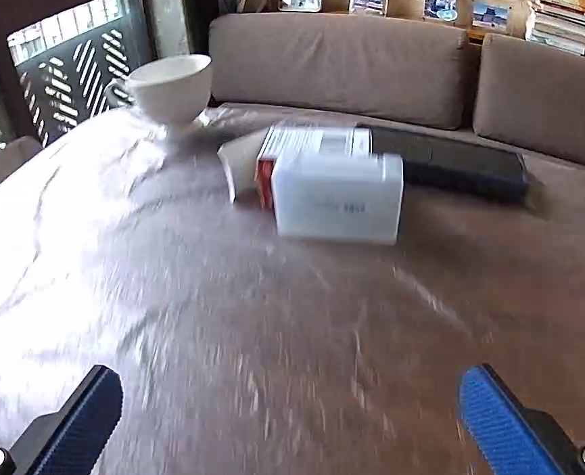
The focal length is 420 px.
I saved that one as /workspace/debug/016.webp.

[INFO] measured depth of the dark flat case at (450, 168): 30.0 cm
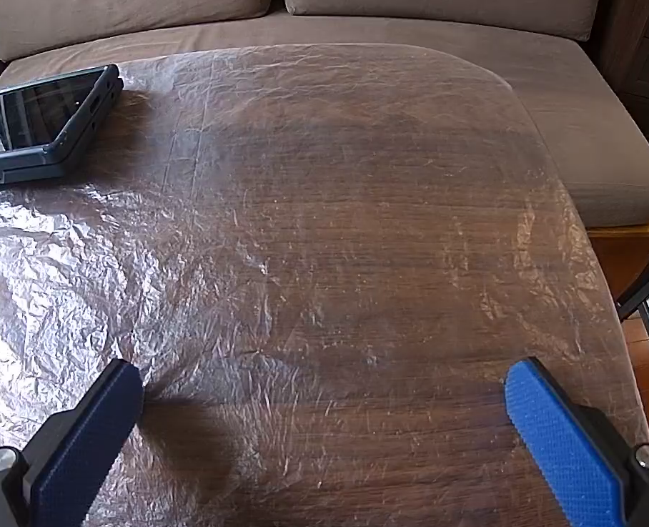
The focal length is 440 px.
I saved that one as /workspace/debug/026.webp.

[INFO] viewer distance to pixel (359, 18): 105.5 cm
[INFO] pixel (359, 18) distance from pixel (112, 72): 106.6 cm
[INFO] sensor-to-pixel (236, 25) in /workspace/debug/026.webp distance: 104.8 cm
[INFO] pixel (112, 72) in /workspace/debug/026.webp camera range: 17.5 cm
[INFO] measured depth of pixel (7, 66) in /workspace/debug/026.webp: 108.2 cm
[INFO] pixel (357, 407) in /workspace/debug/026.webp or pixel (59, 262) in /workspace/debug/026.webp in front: pixel (357, 407) in /workspace/debug/026.webp
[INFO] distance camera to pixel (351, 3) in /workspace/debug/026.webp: 103.2 cm
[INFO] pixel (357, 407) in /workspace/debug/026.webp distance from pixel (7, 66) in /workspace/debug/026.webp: 160.4 cm
